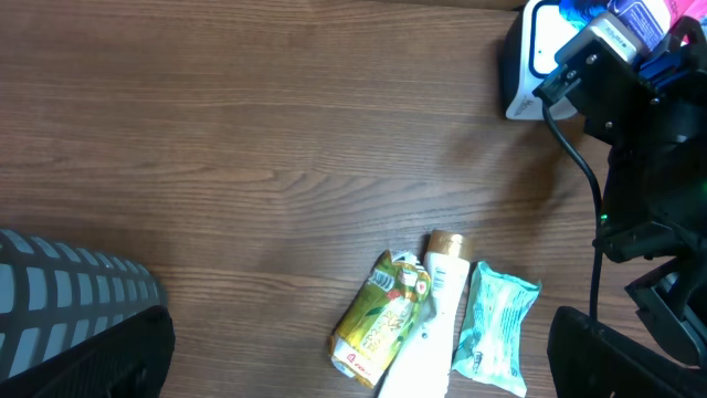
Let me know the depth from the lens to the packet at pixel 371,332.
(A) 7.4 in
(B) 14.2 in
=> (B)
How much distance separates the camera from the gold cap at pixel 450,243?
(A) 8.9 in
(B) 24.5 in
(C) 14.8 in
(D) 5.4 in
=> (C)
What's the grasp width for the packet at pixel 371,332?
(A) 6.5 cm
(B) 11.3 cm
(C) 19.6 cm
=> (A)
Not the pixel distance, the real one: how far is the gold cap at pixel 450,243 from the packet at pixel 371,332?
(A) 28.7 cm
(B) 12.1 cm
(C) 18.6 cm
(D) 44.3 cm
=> (B)
